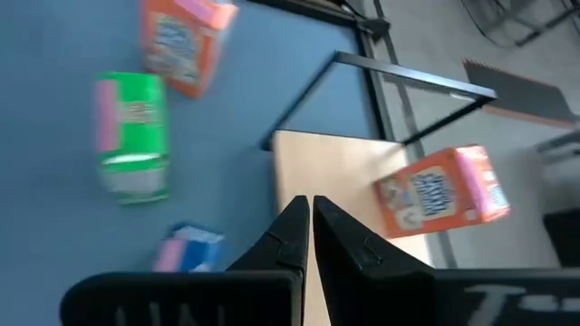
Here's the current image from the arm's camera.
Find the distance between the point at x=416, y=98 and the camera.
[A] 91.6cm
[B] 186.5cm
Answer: B
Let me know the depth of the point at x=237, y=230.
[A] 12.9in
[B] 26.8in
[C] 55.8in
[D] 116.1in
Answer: A
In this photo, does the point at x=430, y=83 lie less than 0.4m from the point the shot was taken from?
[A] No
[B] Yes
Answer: B
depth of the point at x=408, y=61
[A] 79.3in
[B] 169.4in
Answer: A
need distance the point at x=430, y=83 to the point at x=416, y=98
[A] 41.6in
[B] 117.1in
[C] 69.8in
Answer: C
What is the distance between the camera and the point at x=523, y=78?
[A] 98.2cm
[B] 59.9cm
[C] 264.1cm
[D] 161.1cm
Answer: C
